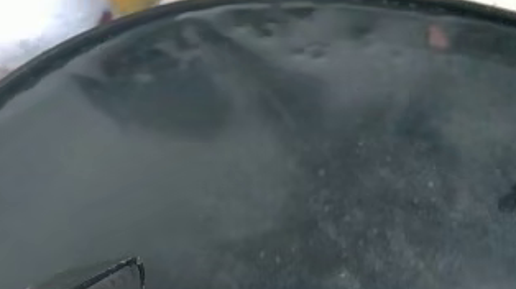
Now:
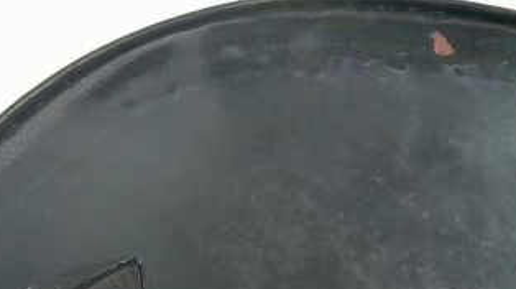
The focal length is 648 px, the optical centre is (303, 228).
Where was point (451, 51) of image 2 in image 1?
[445, 45]
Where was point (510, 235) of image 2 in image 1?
[473, 208]
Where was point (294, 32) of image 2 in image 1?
[297, 13]
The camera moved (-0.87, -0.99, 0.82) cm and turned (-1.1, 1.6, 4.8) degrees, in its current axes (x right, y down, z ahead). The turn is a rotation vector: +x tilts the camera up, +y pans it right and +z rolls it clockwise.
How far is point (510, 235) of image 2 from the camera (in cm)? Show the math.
In image 1: (473, 208)
Lens distortion: small
Without the rotation = (473, 208) rotated by (1.1, -1.6, -4.8) degrees = (451, 182)
Disparity in x = 451 - 510 = -59 px
Pixels from centre = 451 - 303 = 148 px
Depth = (focal length * move right - pixels from centre * move ahead) / disparity = (648 * (-0.87) - 148 * 0.82) / (-59) = (-563.76 - 121.36) / (-59) = -685.12 / (-59) = 11.6 cm
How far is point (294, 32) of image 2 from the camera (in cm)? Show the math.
In image 1: (297, 13)
Lens distortion: small
Without the rotation = (297, 13) rotated by (1.1, -1.6, -4.8) degrees = (260, 1)
Disparity in x = 260 - 294 = -34 px
Pixels from centre = 260 - 303 = -43 px
Depth = (focal length * move right - pixels from centre * move ahead) / disparity = (648 * (-0.87) - (-43) * 0.82) / (-34) = (-563.76 - (-35.26)) / (-34) = -528.5 / (-34) = 15.5 cm
